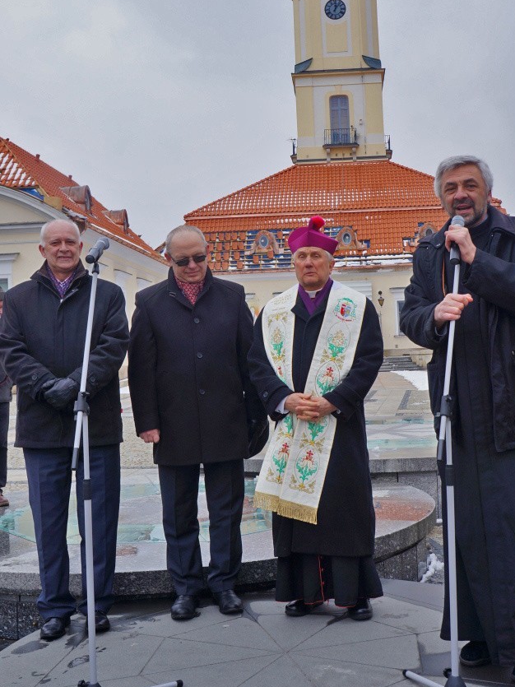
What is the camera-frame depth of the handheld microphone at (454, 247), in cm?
311.7
